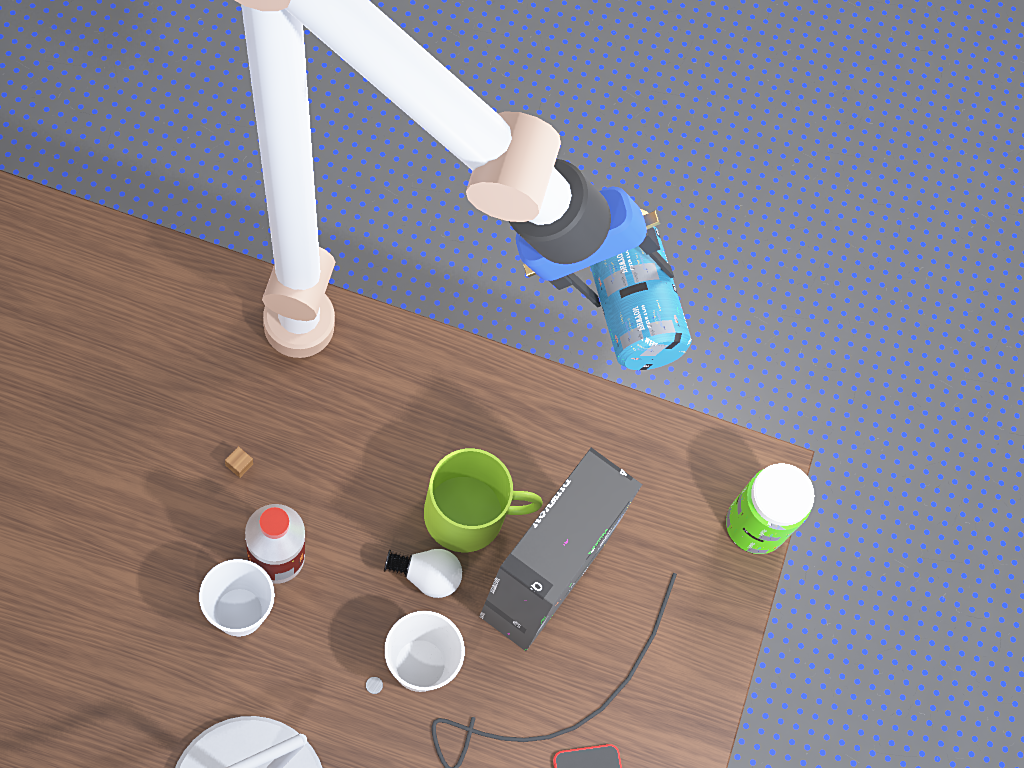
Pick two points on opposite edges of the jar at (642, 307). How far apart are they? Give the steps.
Physical span: about 7.1 cm
Opposite edges: (605, 319), (678, 297)
Span in the image = sqrt((678 - 605)^2 + (319 - 297)^2) = 76 px
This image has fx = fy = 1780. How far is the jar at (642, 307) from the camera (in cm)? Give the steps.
Distance = focal length * physical span / span in the image = 1780 * 7.1 / 76 = 166.3 cm
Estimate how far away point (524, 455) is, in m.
2.01
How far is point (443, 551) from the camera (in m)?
1.91
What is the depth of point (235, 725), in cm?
185.1
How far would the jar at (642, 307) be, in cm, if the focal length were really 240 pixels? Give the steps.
Distance = focal length * physical span / span in the image = 240 * 7.1 / 76 = 22.4 cm
